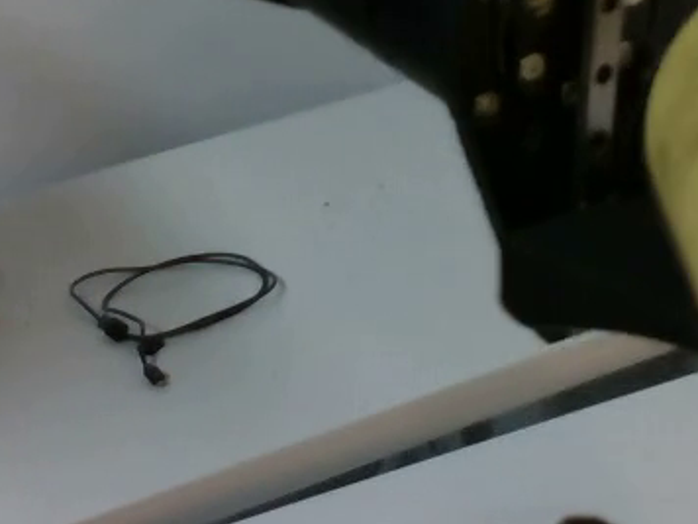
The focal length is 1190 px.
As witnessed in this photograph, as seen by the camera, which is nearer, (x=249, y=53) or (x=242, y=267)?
(x=242, y=267)

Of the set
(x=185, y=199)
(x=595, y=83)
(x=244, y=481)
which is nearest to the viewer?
(x=595, y=83)

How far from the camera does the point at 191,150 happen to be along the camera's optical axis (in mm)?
1165

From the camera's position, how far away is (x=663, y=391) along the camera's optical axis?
67.7 centimetres

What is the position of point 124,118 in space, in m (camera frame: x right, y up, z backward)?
(-0.213, 0.136, -1.141)

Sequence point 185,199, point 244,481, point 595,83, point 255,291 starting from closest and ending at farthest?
point 595,83
point 244,481
point 255,291
point 185,199

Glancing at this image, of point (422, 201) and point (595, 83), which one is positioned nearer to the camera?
point (595, 83)

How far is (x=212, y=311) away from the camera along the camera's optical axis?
33.53 inches

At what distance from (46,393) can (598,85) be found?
61.2 cm

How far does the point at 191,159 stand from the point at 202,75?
0.268 feet

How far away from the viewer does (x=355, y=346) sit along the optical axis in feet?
2.576

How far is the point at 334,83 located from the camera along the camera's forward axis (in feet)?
3.890

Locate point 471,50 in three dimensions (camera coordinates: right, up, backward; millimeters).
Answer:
(25, 43, -240)

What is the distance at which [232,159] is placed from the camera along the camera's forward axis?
1119 millimetres

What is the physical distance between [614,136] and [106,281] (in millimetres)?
723

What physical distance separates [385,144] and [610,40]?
0.867 m

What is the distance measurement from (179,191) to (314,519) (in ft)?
1.662

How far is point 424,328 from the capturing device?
0.795 metres

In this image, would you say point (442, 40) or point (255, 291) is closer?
point (442, 40)

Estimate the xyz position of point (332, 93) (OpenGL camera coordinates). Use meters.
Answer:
(-0.017, 0.168, -1.188)

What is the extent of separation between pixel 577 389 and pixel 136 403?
28.6 cm

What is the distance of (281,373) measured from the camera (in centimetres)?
76.7

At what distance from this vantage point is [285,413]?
2.378ft
